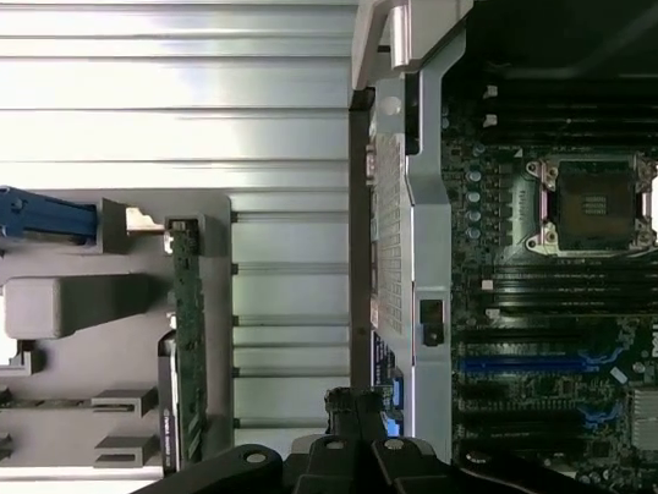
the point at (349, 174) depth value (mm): 356
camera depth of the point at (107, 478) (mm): 364
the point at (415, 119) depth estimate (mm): 222
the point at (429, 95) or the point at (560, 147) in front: point at (429, 95)
